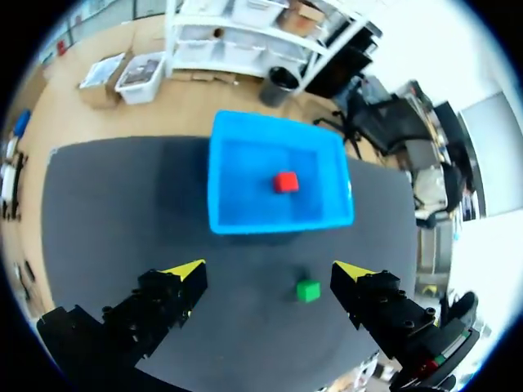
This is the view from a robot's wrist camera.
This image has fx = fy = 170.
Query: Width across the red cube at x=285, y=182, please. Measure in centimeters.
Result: 4.1 centimeters.
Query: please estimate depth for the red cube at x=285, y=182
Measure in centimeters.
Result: 27.7 centimeters.
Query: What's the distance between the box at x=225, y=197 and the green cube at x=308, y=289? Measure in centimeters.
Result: 21.0 centimeters.
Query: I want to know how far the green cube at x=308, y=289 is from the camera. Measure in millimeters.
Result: 264 millimeters.
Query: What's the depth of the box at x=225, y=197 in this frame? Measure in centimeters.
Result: 26.7 centimeters.
